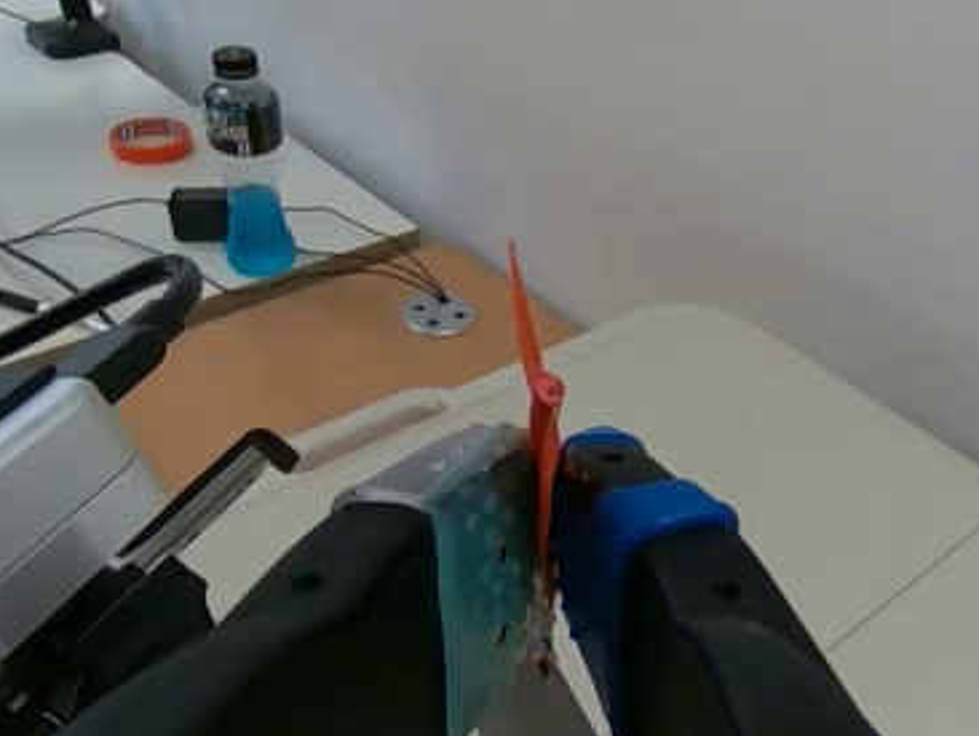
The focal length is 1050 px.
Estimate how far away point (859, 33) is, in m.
0.72
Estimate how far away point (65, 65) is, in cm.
144.3
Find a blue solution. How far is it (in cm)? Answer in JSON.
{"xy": [263, 247], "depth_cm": 109.2}
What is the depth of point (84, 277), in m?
1.05
